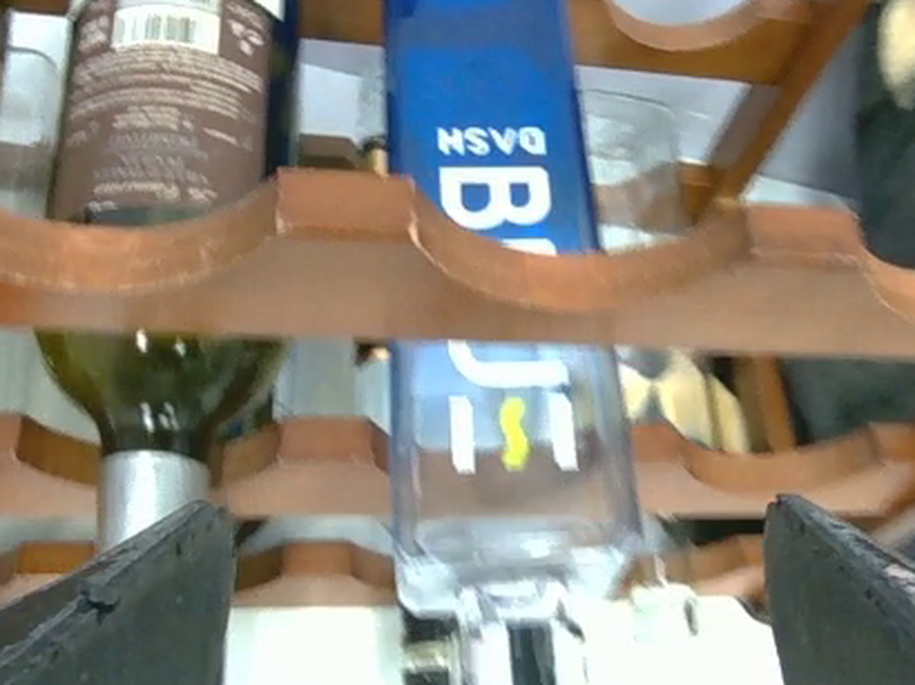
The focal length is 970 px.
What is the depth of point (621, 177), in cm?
48.4
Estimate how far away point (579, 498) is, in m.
0.232
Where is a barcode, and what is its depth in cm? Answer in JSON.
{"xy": [175, 27], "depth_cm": 28.0}
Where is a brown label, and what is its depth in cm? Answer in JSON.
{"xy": [168, 90], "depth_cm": 27.2}
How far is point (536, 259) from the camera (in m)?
0.212
